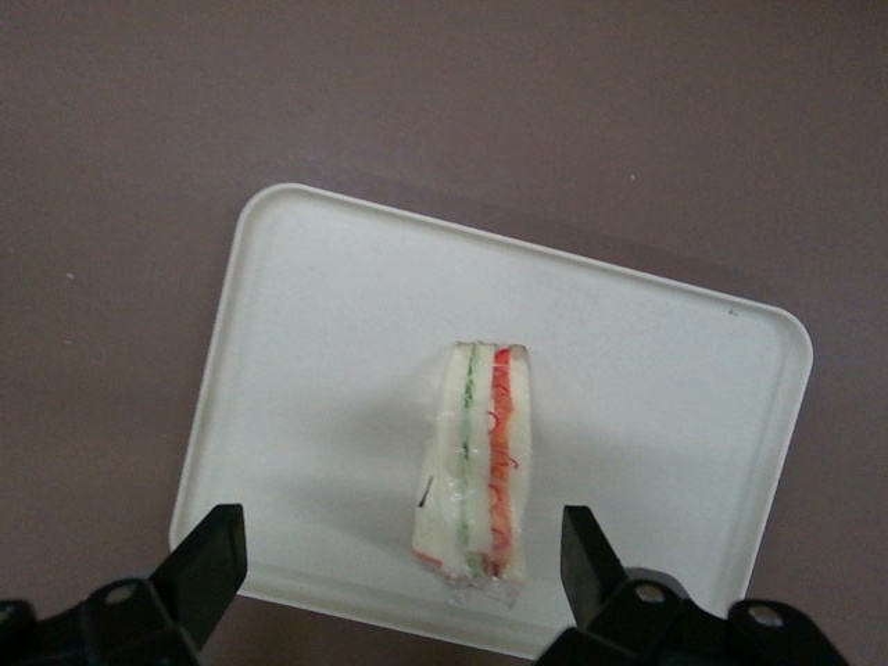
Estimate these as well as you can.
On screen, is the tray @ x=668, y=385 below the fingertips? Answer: no
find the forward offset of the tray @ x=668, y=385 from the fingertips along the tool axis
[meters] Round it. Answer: 0.19 meters
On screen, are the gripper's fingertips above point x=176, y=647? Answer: yes
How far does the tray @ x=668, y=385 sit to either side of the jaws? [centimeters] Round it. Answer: right 16 centimeters
